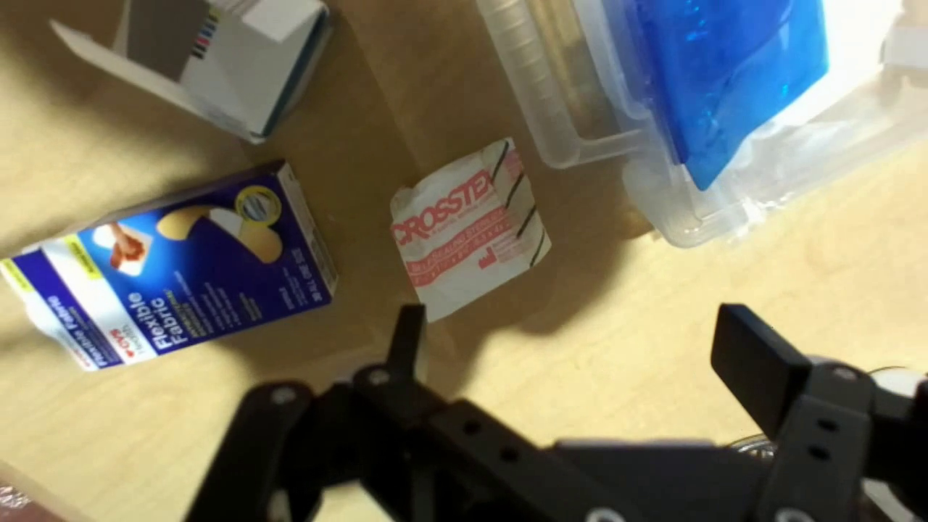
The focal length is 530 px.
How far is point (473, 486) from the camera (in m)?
0.082
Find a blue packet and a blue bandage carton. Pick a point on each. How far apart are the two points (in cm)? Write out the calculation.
Blue packet: at (733, 79), depth ≈ 24.0 cm
Blue bandage carton: at (203, 269), depth ≈ 24.9 cm
Gap in the image plane ≈ 25.8 cm
Depth gap = 24.9 − 24.0 = 0.9 cm
Distance = √(gap in the image plane² + depth gap²) = √(25.8² + 0.9²) = 25.8 cm
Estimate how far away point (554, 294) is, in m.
0.323
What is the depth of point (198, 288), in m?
0.253
